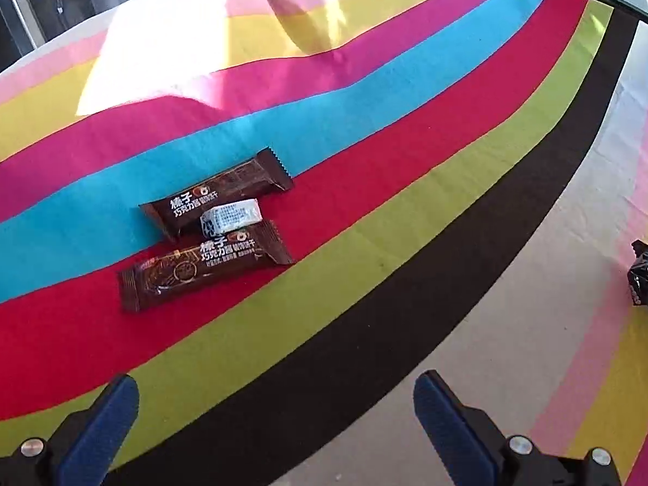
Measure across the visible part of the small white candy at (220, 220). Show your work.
Actual size ≈ 3.6 cm
Endpoints: (201, 228), (258, 206)
Size in pixels = sqrt((258 - 201)^2 + (228 - 206)^2) = 61 px
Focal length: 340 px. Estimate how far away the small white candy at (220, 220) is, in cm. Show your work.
Depth = focal length * actual size / size in pixels = 340 * 3.6 / 61 = 20.1 cm
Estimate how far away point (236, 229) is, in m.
0.19
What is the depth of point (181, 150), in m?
0.21
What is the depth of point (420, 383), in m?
0.10
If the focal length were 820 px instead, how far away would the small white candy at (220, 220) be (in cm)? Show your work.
Depth = focal length * actual size / size in pixels = 820 * 3.6 / 61 = 48.4 cm
